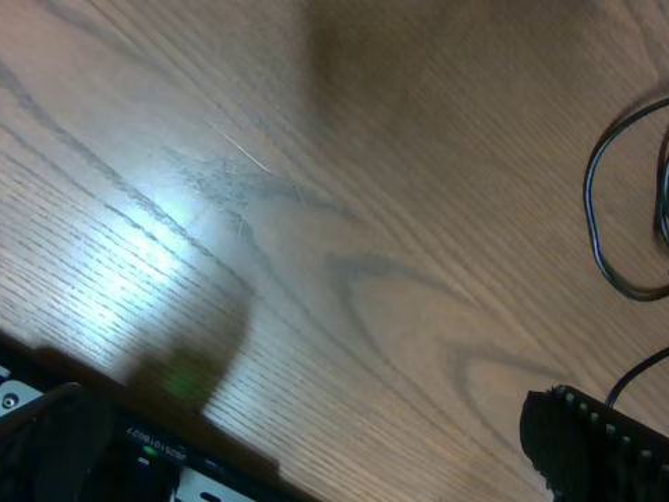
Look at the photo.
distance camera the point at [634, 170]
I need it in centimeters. 30.6 cm.
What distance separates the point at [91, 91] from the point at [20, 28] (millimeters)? 46 mm.
